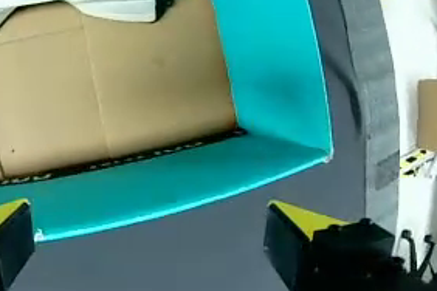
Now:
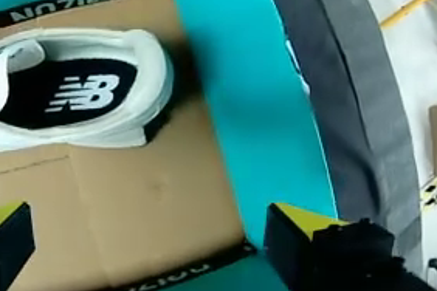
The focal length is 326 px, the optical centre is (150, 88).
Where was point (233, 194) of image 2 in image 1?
[228, 80]
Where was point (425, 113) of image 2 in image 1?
[414, 86]
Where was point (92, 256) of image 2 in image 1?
[94, 124]
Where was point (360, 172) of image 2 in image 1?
[345, 91]
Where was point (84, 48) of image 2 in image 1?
out of view
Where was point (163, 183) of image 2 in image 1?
[166, 60]
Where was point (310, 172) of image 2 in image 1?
[299, 33]
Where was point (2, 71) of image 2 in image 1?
out of view
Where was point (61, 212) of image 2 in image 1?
[70, 79]
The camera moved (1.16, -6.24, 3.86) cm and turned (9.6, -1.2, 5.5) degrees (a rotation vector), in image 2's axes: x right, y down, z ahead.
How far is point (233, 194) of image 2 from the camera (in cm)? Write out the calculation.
Same point in image 1: (228, 80)
Lens distortion: too large to triangulate
Depth by eye ≈ 29.6 cm
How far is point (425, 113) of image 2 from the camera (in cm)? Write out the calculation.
Same point in image 1: (414, 86)
Lens distortion: too large to triangulate
Depth by eye ≈ 128.8 cm
